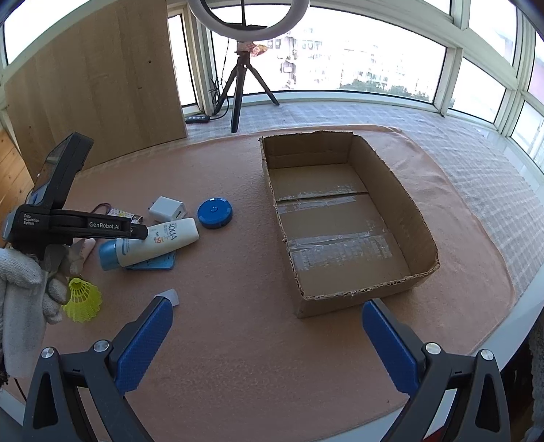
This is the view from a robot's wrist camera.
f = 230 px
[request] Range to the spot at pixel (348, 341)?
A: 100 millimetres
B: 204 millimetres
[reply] B
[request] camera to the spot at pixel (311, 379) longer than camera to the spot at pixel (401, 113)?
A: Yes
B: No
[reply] B
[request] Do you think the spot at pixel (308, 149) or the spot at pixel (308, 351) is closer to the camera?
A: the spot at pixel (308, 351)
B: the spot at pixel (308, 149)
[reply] A
